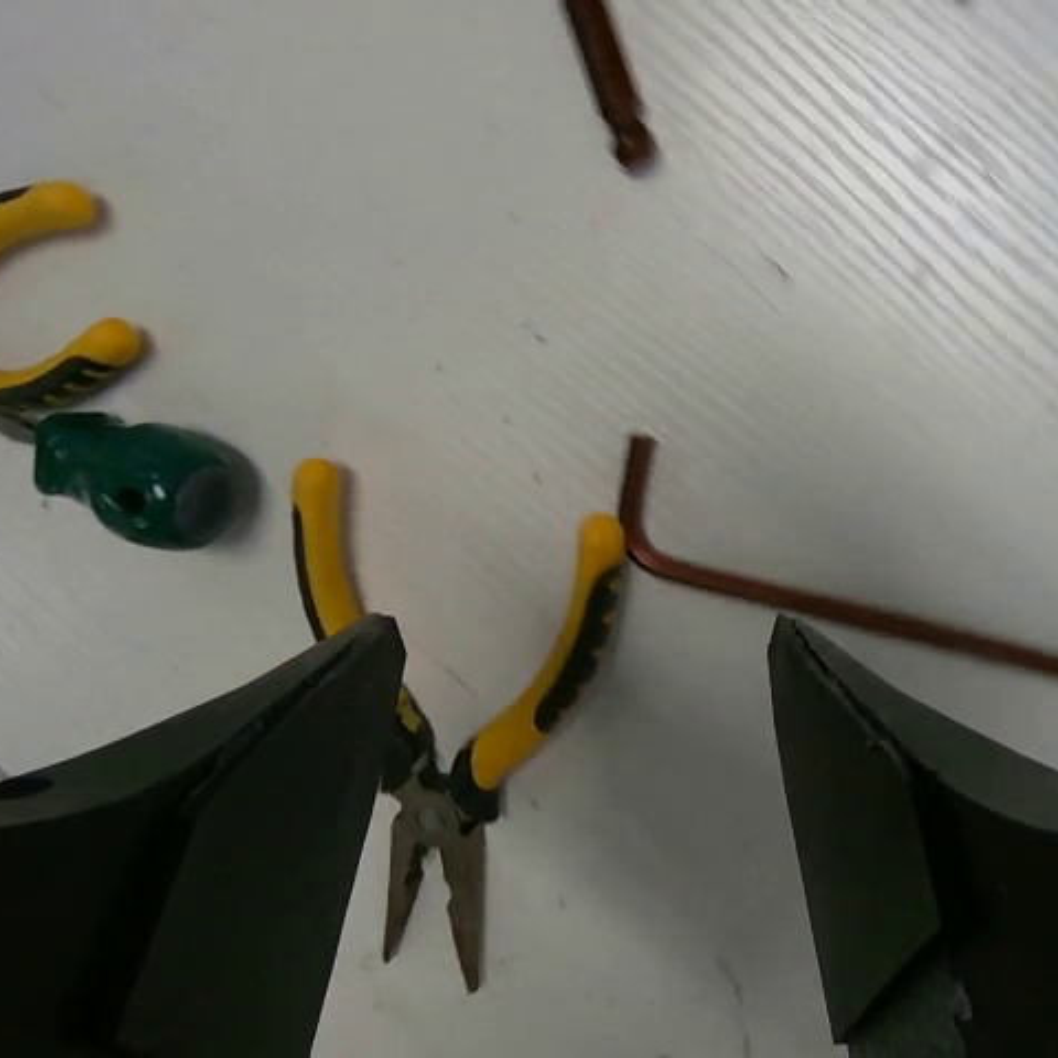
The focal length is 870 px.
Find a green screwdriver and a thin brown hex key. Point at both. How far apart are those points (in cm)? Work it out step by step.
Green screwdriver: pixel (166, 486), depth ~ 22.3 cm
Thin brown hex key: pixel (871, 618), depth ~ 20.7 cm
Difference across the image ~ 18.2 cm
Depth difference = 22.3 - 20.7 = 1.6 cm
Straight-line distance = sqrt(difference across the image**2 + depth difference**2) = sqrt(18.2**2 + 1.6**2) = 18.3 cm
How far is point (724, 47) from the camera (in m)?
0.192
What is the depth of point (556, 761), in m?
0.241
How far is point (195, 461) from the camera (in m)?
0.228
